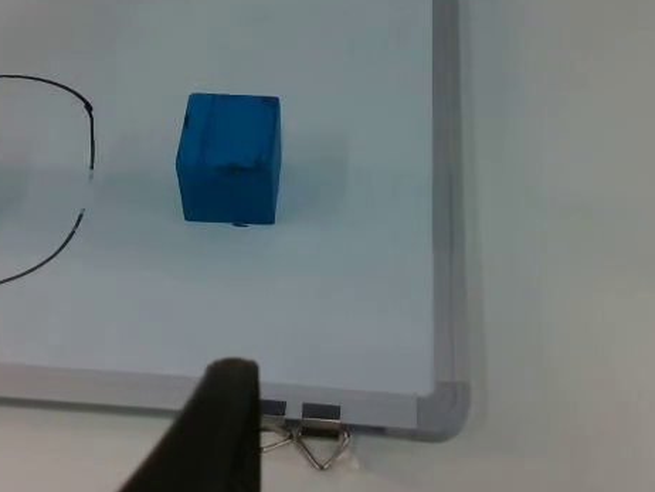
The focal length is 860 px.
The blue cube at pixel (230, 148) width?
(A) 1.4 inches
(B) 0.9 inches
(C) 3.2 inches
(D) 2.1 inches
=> D
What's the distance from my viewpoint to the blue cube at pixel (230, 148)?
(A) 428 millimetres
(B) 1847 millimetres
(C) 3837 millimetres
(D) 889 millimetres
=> A
